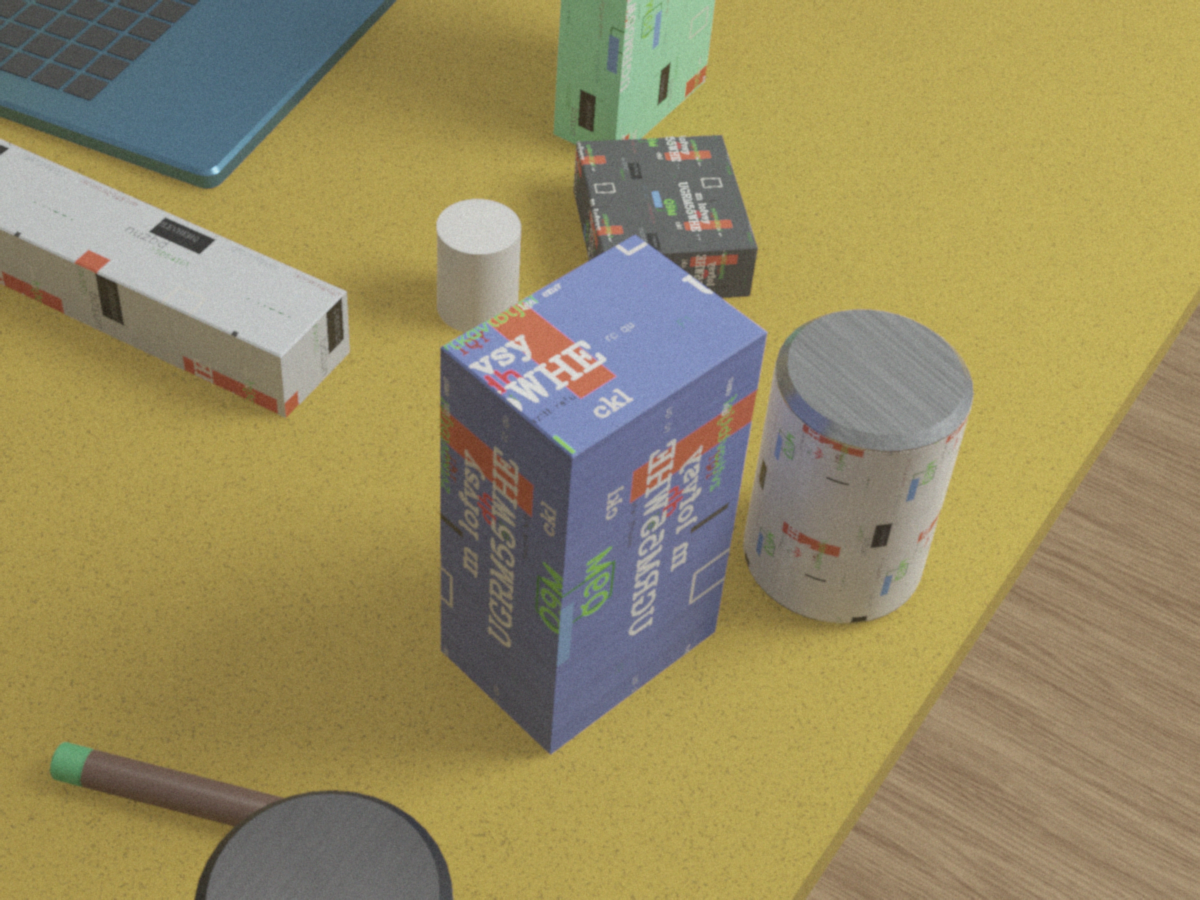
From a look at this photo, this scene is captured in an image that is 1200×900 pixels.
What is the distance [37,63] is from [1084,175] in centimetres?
53.6

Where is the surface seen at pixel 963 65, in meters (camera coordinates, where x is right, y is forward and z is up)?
(0.198, 1.021, 0.209)

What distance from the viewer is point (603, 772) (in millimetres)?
699

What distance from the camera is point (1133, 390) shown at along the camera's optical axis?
86.7 centimetres

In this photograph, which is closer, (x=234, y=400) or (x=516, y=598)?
(x=516, y=598)

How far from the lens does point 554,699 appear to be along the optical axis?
0.676 metres

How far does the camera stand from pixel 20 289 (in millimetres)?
851

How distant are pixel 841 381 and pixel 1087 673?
98.5 centimetres

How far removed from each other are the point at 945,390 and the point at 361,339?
0.931 ft

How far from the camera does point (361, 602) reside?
2.448 feet

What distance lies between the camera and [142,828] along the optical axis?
0.671 meters

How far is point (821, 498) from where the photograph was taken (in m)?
0.700

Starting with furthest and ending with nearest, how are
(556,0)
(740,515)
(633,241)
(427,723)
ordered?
(556,0)
(740,515)
(427,723)
(633,241)

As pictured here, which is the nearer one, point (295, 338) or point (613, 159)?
point (295, 338)

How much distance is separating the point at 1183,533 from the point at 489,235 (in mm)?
1070

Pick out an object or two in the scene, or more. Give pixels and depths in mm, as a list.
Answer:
- can (854, 464): 681 mm
- box (591, 485): 601 mm

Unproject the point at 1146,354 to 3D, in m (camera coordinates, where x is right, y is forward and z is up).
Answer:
(0.254, 0.873, 0.044)

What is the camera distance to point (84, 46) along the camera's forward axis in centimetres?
96.4
